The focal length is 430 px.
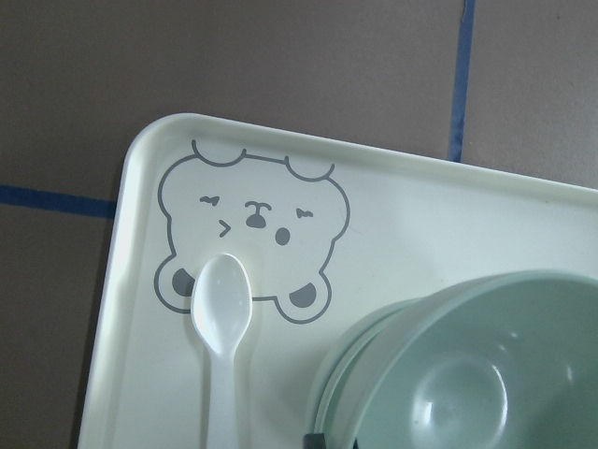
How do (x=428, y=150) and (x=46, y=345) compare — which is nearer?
(x=46, y=345)

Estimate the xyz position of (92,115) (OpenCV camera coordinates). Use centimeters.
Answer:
(-11.4, -6.2, 24.0)

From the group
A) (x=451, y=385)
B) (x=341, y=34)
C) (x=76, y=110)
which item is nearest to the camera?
(x=451, y=385)

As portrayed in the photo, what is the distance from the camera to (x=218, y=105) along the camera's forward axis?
0.256 m

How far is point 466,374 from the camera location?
0.212m

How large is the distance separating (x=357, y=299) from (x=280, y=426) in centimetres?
8.6

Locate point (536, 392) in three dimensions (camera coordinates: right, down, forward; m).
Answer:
(0.115, 0.080, 0.209)

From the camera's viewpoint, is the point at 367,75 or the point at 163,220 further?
the point at 367,75

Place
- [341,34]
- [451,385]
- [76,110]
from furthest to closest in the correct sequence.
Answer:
[341,34] > [76,110] > [451,385]

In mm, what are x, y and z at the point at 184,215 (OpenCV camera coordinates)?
(-65, -7, 248)

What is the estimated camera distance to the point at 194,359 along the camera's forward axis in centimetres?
24.5

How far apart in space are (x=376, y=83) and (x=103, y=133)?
0.549ft

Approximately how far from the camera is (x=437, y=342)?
0.206 m

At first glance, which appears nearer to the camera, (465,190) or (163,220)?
(163,220)

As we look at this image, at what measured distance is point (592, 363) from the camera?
193 mm

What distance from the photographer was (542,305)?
0.192m

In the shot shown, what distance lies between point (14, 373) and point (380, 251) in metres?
0.214

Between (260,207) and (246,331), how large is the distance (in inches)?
2.87

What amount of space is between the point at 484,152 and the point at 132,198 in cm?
22.7

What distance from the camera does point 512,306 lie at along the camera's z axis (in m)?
0.195

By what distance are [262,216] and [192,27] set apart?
11.8cm

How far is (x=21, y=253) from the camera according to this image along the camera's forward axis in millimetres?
228

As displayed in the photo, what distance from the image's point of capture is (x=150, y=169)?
24.3 cm
